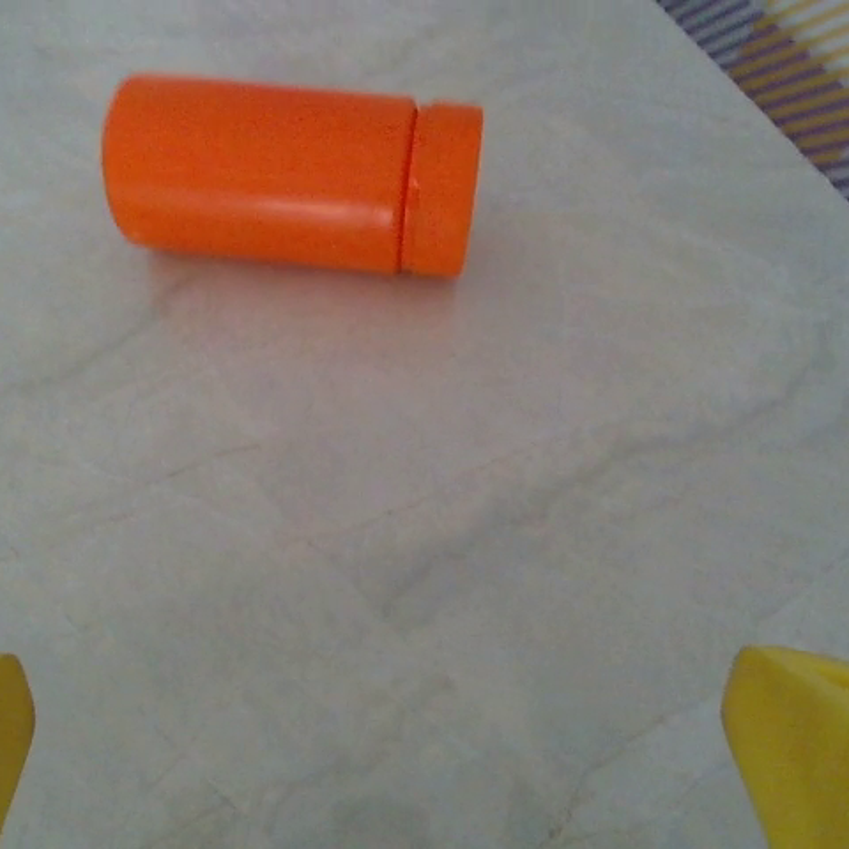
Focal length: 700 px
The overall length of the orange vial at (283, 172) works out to 0.106 m.
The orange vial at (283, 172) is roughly 0.049 m across.
